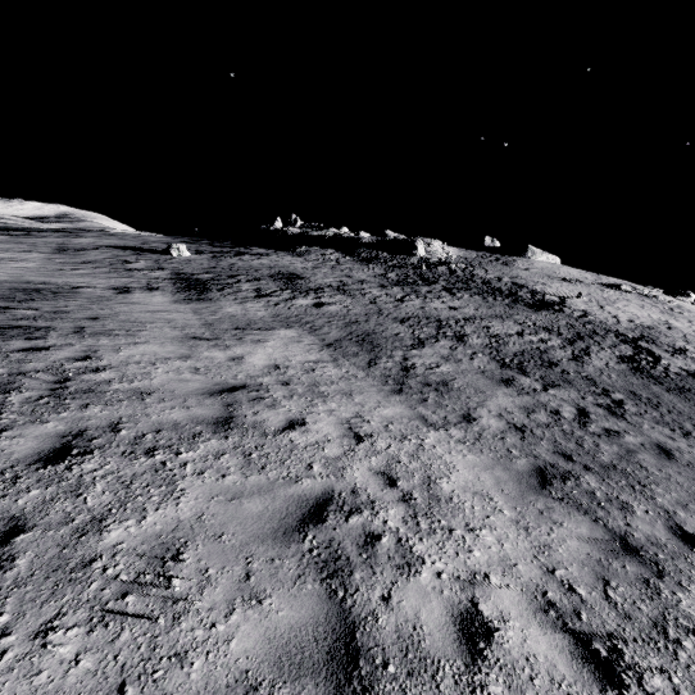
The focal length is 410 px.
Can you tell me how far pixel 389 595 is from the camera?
3750mm

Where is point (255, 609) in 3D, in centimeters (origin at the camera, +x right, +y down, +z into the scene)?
(-73, 210, 339)

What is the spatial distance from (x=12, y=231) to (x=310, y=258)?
2864 centimetres

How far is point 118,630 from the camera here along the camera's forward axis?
9.96 ft

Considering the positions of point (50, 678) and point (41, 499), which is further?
point (41, 499)

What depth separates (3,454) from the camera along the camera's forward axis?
4.75 metres

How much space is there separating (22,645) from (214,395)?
5.02 metres

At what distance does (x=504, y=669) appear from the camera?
3249 millimetres

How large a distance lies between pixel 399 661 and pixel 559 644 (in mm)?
1507

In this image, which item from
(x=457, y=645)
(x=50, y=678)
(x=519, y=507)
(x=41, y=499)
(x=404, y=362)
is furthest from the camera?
(x=404, y=362)

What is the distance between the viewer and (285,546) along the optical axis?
13.5ft

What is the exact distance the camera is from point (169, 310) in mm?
15117

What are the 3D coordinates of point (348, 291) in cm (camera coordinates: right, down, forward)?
(5, -340, 2466)

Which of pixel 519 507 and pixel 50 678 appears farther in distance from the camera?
pixel 519 507

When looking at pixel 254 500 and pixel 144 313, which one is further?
pixel 144 313

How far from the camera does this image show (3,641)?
2.82 metres

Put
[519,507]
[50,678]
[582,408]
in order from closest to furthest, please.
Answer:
[50,678] < [519,507] < [582,408]

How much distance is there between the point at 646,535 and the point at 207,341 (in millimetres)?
10408

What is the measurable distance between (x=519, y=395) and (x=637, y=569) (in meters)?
6.71

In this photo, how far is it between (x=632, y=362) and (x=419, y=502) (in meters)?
15.5

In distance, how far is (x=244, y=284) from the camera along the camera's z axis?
23547mm

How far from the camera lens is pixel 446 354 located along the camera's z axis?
1455cm

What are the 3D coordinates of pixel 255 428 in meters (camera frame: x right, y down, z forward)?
(-1.44, 1.27, 6.53)
